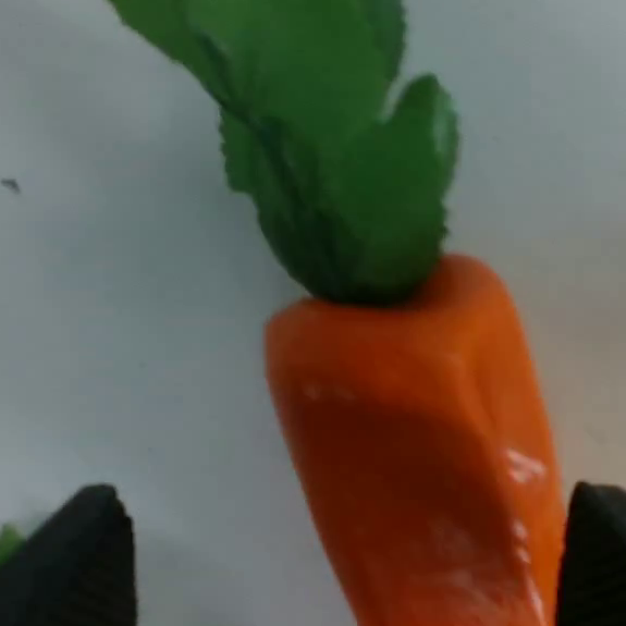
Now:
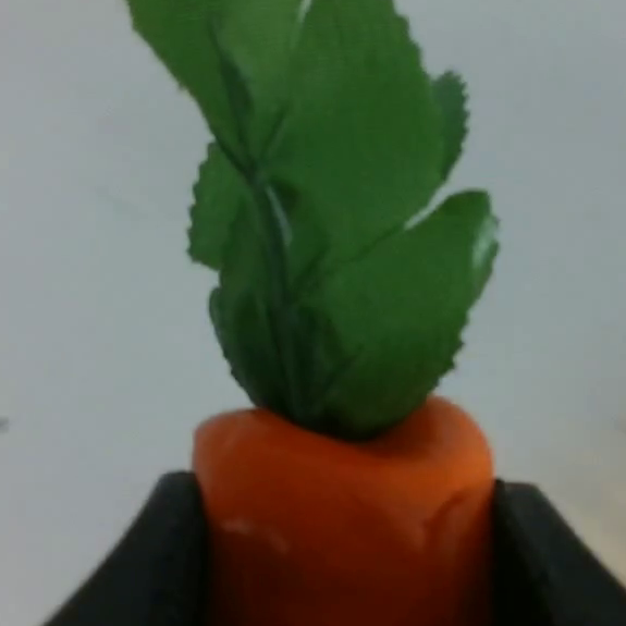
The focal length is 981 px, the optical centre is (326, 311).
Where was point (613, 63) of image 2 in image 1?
out of view
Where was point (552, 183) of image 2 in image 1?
out of view
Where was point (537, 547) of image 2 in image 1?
on the gripper
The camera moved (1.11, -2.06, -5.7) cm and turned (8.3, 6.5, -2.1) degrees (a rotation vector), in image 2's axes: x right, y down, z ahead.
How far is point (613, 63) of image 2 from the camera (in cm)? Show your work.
Same point in image 1: out of view, so can't triangulate
Depth by eye ~ 23.4 cm
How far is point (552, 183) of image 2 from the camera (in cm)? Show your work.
Same point in image 1: out of view, so can't triangulate
Depth by eye ~ 23.1 cm
